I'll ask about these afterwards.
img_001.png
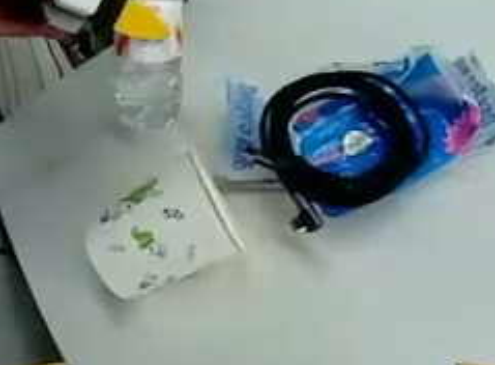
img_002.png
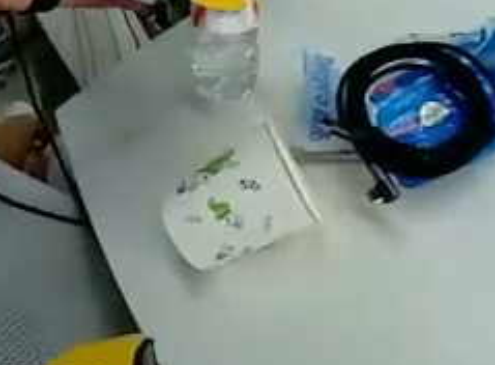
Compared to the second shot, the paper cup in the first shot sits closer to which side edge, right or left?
left
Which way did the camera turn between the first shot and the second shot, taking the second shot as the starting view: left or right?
right
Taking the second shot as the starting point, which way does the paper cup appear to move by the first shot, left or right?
left
